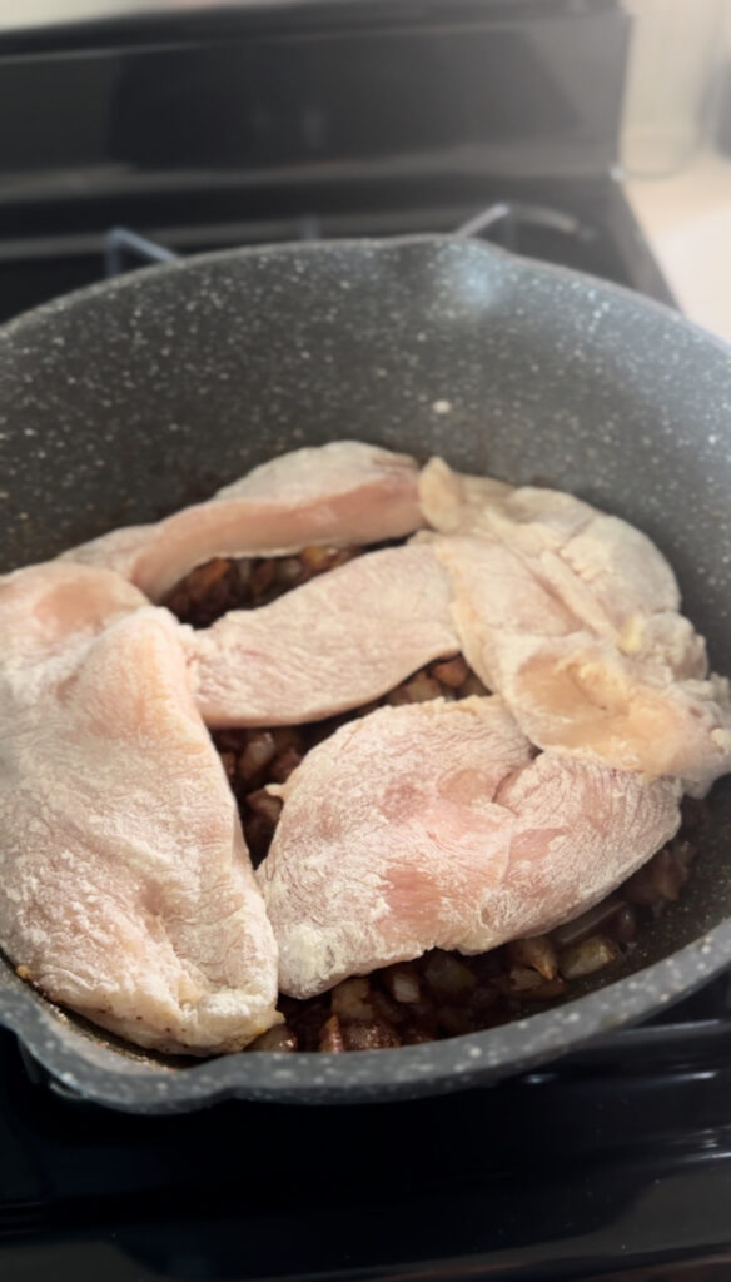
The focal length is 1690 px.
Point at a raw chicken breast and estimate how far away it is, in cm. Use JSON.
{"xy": [442, 840], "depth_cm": 51.0}
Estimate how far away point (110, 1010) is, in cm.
48.7
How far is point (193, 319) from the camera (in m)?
0.606
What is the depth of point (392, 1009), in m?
0.507
